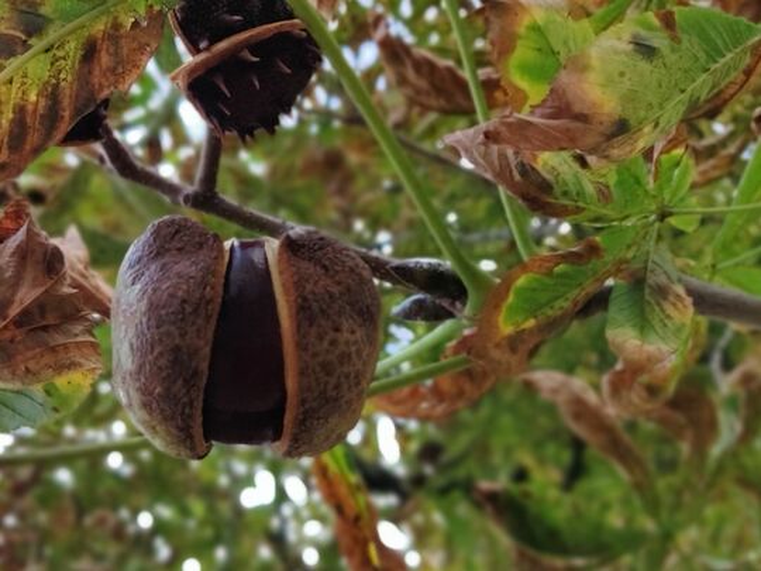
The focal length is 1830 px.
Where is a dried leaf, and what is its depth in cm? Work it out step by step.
Position in the image: (554, 526)
Opposite edges: (477, 498), (637, 549)
Span in the image = √((637 − 477)² + (549 − 498)²) = 168 px
True span ≈ 6.0 cm
Depth = focal length × true span ÷ span in the image = 1830 × 6.0 ÷ 168 = 65.4 cm
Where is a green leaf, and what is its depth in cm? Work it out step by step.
Position in the image: (546, 298)
Opposite edges: (475, 357), (639, 226)
Span in the image = √((639 − 475)² + (357 − 226)²) = 210 px
True span ≈ 4.6 cm
Depth = focal length × true span ÷ span in the image = 1830 × 4.6 ÷ 210 = 40.1 cm
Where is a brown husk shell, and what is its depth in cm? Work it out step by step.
Position in the image: (166, 332)
Opposite edges: (164, 450), (172, 216)
Span in the image = √((172 − 164)² + (450 − 216)²) = 234 px
True span ≈ 4.9 cm
Depth = focal length × true span ÷ span in the image = 1830 × 4.9 ÷ 234 = 38.3 cm
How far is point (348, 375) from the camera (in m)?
0.383
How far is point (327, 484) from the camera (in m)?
0.504
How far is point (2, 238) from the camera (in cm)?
40.5
